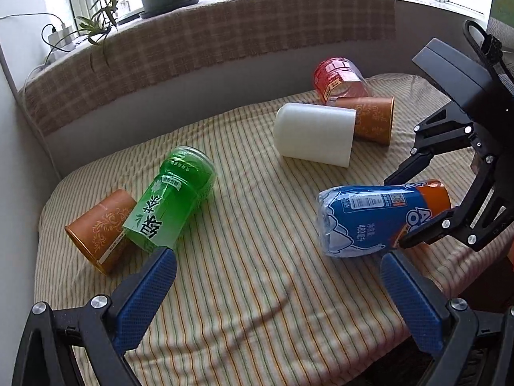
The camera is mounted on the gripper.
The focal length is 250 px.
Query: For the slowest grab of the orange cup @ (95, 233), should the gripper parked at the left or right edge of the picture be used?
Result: right
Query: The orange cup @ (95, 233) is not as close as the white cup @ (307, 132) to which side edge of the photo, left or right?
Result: right
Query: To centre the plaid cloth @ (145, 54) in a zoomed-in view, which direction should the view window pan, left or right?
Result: left
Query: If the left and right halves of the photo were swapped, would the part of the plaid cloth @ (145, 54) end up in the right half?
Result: yes
